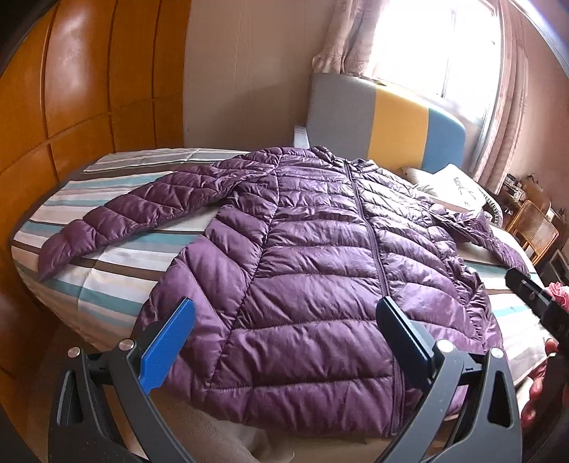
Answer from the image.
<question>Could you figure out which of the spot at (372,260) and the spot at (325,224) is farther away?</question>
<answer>the spot at (325,224)</answer>
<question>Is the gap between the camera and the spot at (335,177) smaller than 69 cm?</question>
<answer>yes</answer>
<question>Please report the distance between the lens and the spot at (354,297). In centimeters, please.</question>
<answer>21.0 cm</answer>
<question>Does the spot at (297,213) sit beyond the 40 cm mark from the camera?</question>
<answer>no</answer>
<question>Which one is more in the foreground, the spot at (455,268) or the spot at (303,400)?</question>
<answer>the spot at (303,400)</answer>
